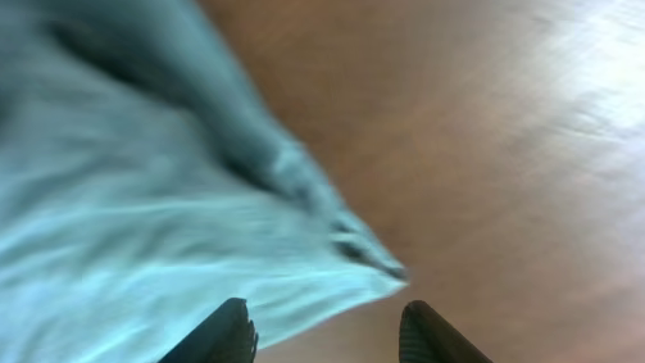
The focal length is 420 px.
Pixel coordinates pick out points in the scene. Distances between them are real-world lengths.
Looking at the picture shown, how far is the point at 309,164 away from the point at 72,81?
7.3 cm

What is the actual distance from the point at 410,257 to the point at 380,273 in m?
0.01

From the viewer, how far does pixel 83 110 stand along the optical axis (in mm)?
122

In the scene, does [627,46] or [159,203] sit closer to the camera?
[627,46]

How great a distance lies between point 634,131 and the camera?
127mm

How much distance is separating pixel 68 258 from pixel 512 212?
16.3 centimetres

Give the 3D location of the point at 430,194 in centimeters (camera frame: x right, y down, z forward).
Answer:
(3.6, 0.4, 14.1)

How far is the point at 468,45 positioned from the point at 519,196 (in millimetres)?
59

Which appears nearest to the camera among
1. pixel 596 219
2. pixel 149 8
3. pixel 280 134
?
pixel 149 8

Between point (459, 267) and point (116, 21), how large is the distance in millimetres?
142

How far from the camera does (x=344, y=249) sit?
6.08 inches

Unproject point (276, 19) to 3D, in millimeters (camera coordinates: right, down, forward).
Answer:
(-12, -42, 108)

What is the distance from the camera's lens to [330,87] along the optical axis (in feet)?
0.39

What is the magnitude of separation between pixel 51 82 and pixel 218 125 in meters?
0.05

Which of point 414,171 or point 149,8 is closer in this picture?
point 149,8

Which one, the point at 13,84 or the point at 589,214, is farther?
the point at 589,214

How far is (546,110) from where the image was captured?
0.12m

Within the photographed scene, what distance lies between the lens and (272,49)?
0.368 ft

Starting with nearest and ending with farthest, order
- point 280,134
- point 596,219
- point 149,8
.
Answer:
point 149,8 → point 280,134 → point 596,219

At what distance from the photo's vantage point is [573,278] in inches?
6.51

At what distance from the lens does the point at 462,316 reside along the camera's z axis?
17.8cm

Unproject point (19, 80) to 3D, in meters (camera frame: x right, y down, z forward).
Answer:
(-0.086, -0.029, 0.116)

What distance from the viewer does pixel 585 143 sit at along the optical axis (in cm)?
12.9
